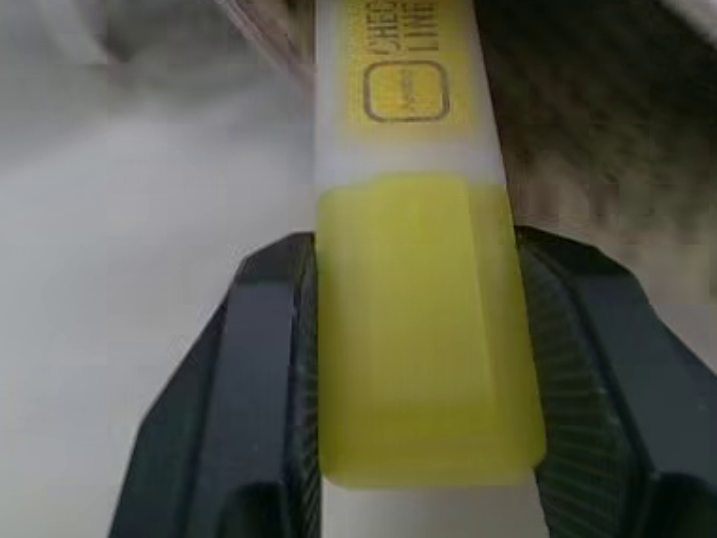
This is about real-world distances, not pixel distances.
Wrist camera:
Measured point to point, point (347, 324) and point (396, 443) are 14 mm apart.
Ranking point (591, 316) and point (454, 145) by depth, the farther comes out as point (454, 145).
Point (143, 459) sits 64 mm from the camera.
Taking depth into account, point (143, 459) and point (557, 493) are 41 mm apart.
Along the camera's viewing axis, point (557, 493) is 76 mm out.
From the viewpoint of this photo, point (618, 315) is 73 mm away.
